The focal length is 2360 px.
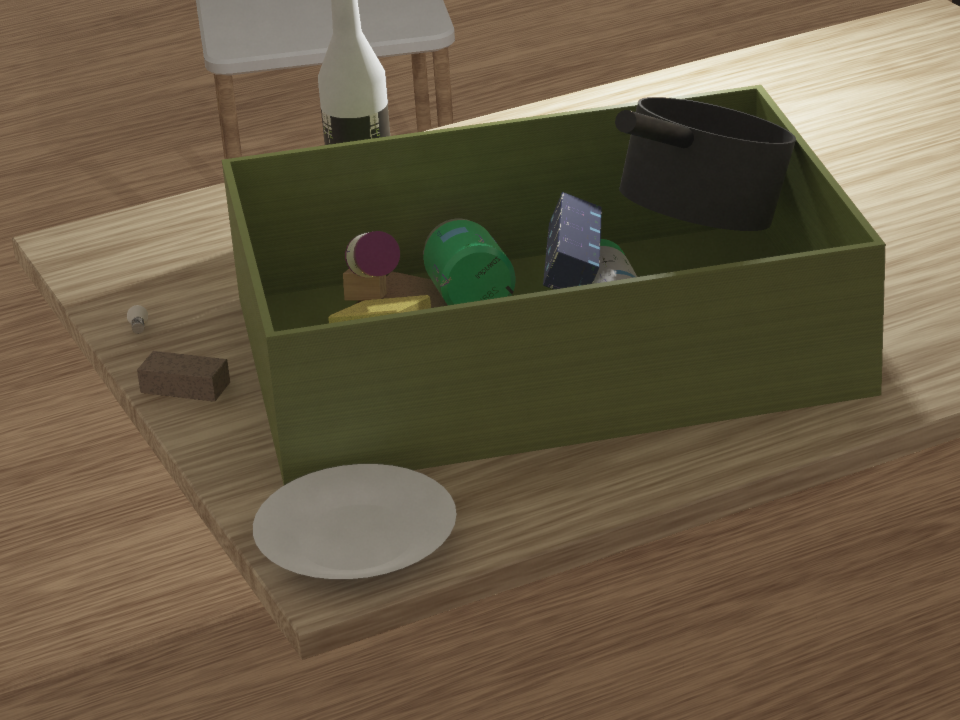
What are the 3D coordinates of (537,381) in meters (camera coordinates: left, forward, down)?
(-0.055, 2.261, 0.021)

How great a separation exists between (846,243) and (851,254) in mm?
99

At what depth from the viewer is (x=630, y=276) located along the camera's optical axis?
8.052 feet

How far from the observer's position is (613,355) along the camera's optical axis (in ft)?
7.428

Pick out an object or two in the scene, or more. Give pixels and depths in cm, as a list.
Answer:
- plate (354, 521): 220.5 cm
- pot (704, 163): 239.9 cm

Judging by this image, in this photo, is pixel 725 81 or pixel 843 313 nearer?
pixel 843 313

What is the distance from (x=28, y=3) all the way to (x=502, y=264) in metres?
3.433

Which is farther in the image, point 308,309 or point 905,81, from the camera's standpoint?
point 905,81

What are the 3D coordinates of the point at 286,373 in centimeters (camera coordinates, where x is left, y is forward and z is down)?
(18.1, 220.2, 1.3)

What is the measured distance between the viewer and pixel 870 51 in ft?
10.141

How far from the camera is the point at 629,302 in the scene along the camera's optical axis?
7.345 ft

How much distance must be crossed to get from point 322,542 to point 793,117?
3.393 ft

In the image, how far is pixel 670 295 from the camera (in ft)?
7.362

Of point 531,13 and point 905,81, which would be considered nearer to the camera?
point 905,81

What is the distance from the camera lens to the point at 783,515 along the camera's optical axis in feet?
11.737

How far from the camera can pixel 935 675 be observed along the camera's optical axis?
3222 millimetres

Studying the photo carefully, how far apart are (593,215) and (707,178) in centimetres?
13.7

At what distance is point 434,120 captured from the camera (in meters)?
4.905
